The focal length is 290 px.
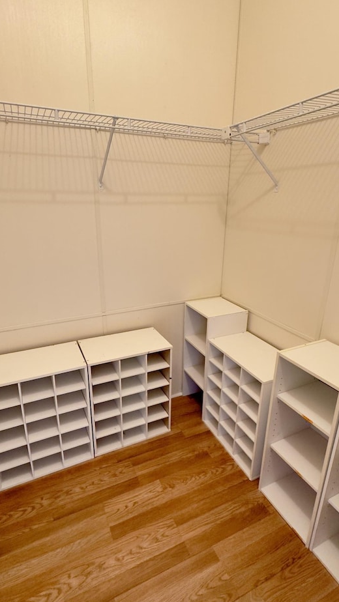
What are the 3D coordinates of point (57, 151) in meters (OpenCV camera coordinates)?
(-0.67, -0.89, 1.71)

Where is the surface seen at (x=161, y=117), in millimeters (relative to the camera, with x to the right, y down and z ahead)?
(-57, -1228, 1941)

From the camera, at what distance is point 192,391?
2.78 meters

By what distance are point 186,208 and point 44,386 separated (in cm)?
161

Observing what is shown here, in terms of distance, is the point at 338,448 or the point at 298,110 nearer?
the point at 338,448

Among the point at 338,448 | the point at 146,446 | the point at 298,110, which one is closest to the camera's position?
the point at 338,448

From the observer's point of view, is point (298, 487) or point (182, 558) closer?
point (182, 558)

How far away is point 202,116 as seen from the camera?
2.08 meters

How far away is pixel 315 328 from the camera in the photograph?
5.82 ft

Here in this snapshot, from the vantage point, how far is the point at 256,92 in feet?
6.40

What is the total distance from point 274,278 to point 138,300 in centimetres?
100

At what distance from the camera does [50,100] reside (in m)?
1.62

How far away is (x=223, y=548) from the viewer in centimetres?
155

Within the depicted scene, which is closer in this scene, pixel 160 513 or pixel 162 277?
pixel 160 513

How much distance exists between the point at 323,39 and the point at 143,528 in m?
2.74

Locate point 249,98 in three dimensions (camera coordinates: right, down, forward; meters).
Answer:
(0.55, -1.40, 2.02)

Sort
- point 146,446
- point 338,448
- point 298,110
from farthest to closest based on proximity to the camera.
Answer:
point 146,446
point 298,110
point 338,448

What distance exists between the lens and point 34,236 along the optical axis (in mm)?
1792

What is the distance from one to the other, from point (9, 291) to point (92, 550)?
1.50 metres

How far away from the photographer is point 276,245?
6.47 feet

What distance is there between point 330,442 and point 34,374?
156 cm

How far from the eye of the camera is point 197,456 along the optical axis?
2.08m

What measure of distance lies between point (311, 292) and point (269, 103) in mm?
1226
